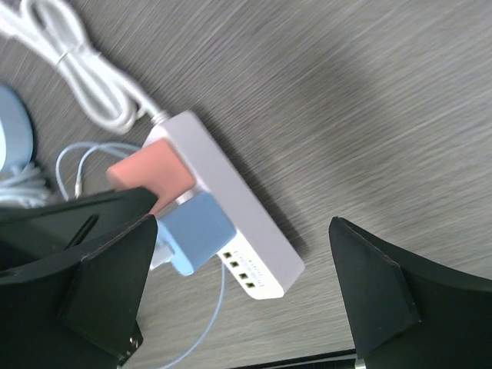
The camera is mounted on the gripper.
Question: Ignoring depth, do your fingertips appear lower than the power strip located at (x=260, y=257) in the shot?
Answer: no

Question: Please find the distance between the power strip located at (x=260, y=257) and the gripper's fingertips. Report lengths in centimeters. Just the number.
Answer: 7.6

